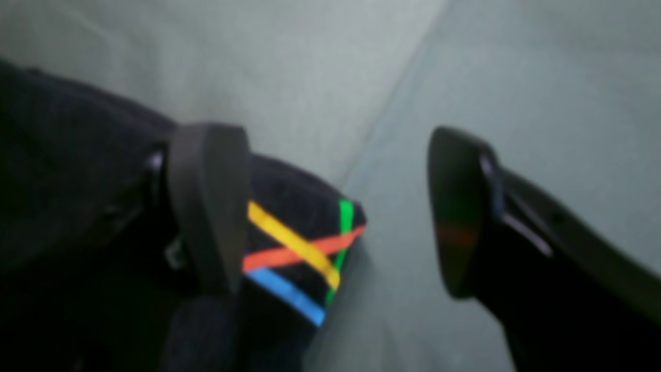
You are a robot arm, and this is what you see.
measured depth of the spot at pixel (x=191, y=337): 16.9 centimeters
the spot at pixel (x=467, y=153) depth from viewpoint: 8.5 centimeters
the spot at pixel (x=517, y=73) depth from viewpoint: 20.8 centimeters
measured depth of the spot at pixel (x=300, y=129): 20.9 centimeters
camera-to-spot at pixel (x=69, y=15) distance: 24.1 centimeters
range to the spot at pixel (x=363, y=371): 17.6 centimeters
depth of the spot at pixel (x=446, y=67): 21.2 centimeters
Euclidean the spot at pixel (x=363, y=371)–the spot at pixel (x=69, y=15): 25.7 centimeters
